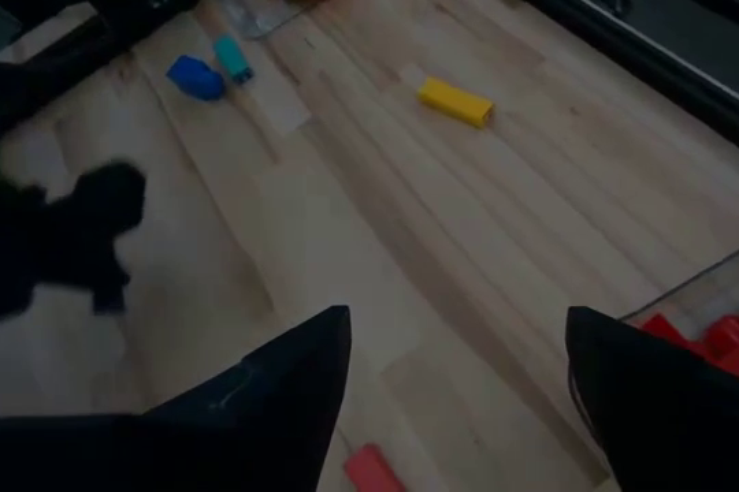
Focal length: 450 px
the blue block at pixel (199,81) observed depth (cm) = 50.3
est. length of the blue block at pixel (199,81) (cm) = 6.3
the blue block at pixel (199,81) real width (cm) = 4.1
